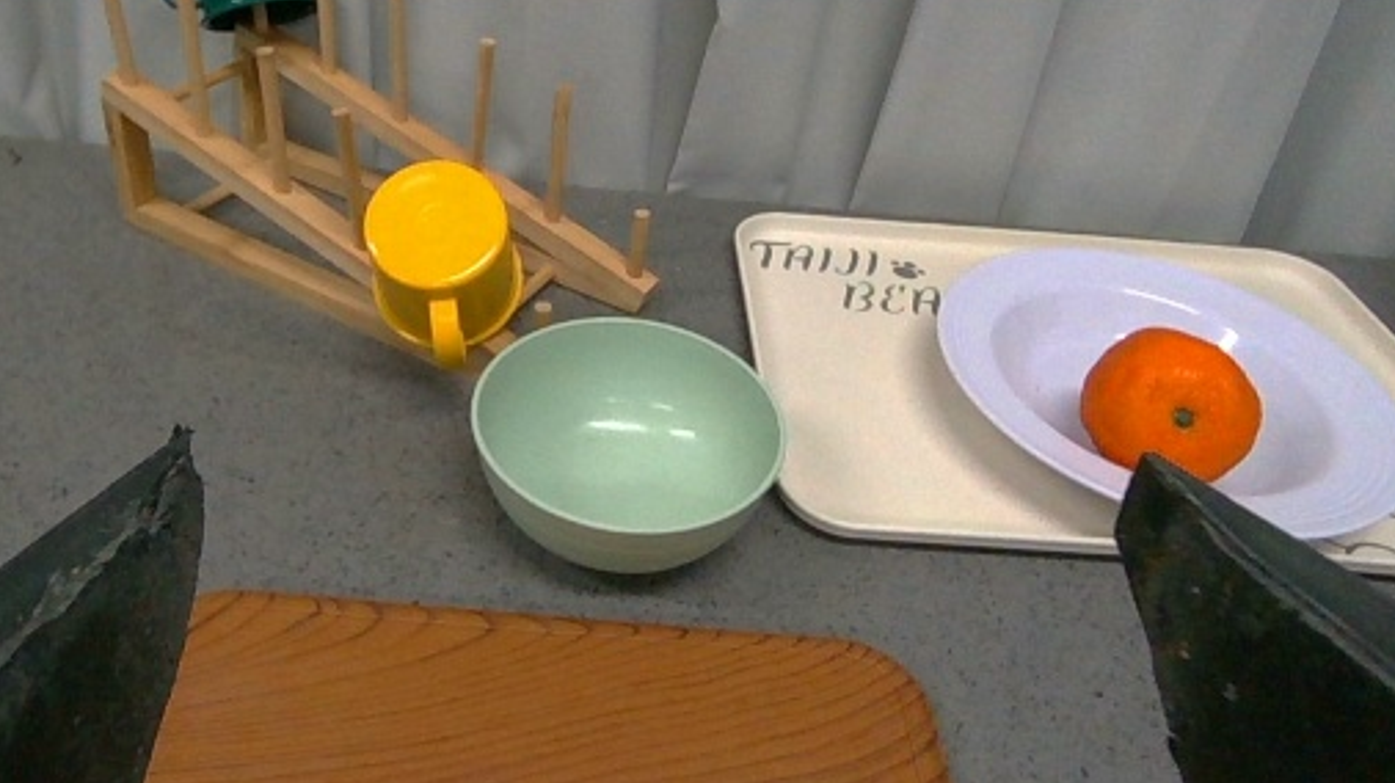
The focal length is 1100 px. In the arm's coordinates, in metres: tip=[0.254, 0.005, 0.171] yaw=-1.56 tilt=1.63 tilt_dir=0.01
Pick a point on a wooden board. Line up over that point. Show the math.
Wooden board: at (370, 762)
Going straight down, the gripper lands: below the image
Offset right in the image ≈ -0.065 m
Offset up in the image ≈ 0.186 m
Image right, in the arm's axes = (cos(yaw), sin(yaw)) = (cos(-1.56), sin(-1.56)) = (0.011, -1.000)
Image up, in the arm's axes = (-sin(yaw), cos(yaw)) = (1.000, 0.011)
Move = offset right * image right + offset up * image up = -0.065 * (0.011, -1.000) + 0.186 * (1.000, 0.011) = (0.185, 0.067) m
Target = tip + move = (0.254, 0.005) + (0.185, 0.067) = (0.439, 0.072) m
Distance to move = sqrt(0.185^2 + 0.067^2) = 0.197 m
Lined up already (within 0.02 m)? 0.197 >= 0.02, so no
